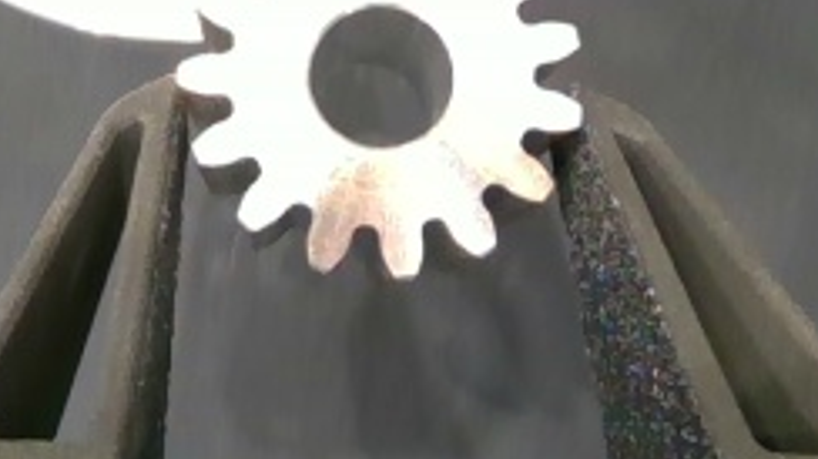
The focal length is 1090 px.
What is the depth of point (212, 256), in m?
0.183
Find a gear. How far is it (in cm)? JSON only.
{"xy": [350, 25], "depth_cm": 11.5}
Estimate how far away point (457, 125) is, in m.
0.109
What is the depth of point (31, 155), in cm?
18.4
